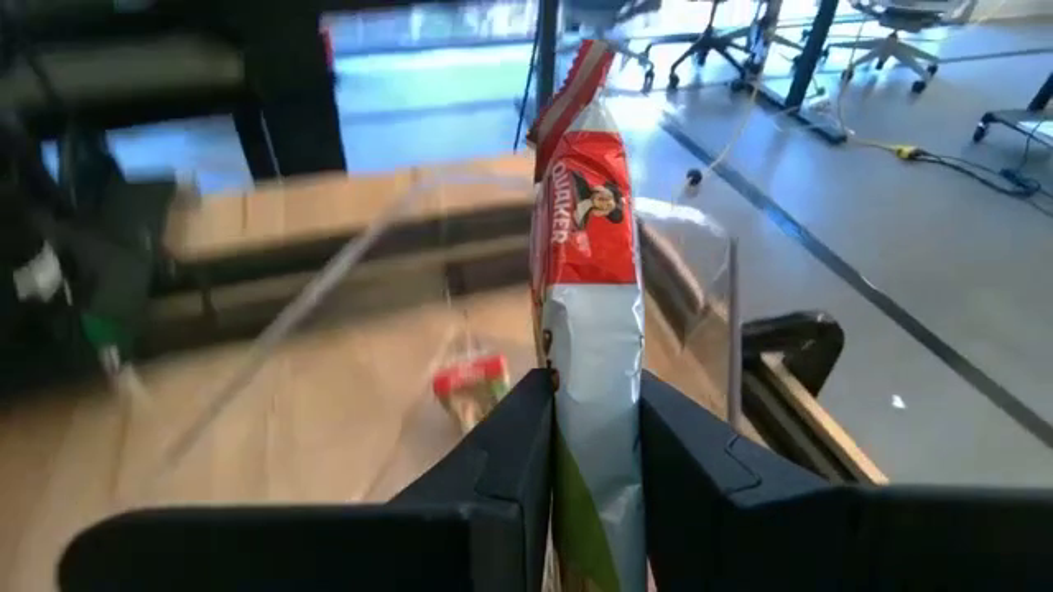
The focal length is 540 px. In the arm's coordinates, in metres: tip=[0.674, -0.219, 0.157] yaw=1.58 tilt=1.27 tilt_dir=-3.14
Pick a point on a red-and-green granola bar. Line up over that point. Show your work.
Red-and-green granola bar: pixel (591, 313)
Spot straight below the gripper: (587, 387)
Error right in the picture ≈ -0.001 m
Error up in the picture ≈ 0.001 m
Picture right, in the arm's axes = (cos(yaw), sin(yaw)) = (cos(1.58), sin(1.58)) = (-0.009, 1.000)
Picture up, in the arm's axes = (-sin(yaw), cos(yaw)) = (-1.000, -0.009)
Move = error right · picture right + error up · picture up = -0.001 · (-0.009, 1.000) + 0.001 · (-1.000, -0.009) = (-0.001, -0.001) m
Target = tip + move = (0.674, -0.219) + (-0.001, -0.001) = (0.673, -0.220) m
Length of the move = √((-0.001)² + (-0.001)²) = 0.001 m
Lined up to begin with (within 0.02 m)? 0.001 < 0.02, so yes
